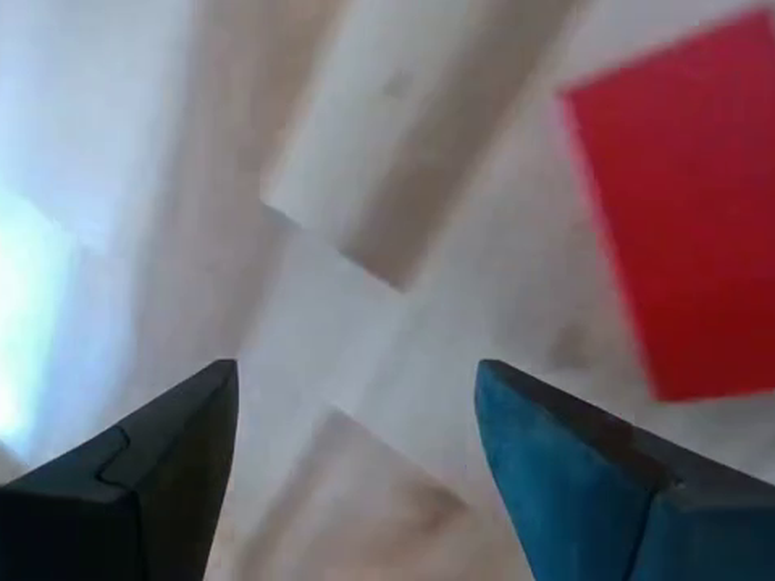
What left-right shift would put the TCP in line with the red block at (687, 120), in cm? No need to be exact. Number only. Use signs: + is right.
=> 6
